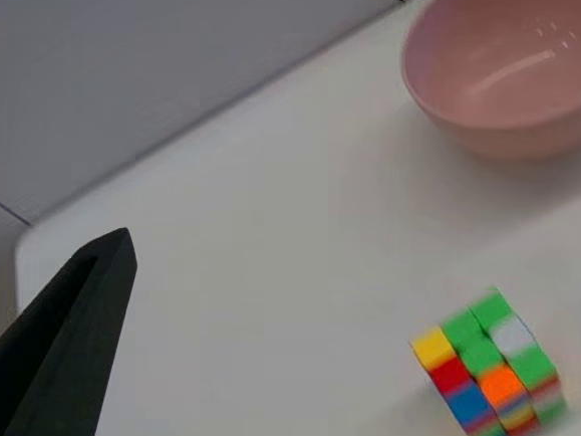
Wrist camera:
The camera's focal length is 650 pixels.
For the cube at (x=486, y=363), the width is 5.4 centimeters.
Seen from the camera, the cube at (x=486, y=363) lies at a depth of 32.2 centimeters.
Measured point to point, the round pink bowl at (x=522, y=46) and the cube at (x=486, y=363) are 24.9 centimeters apart.
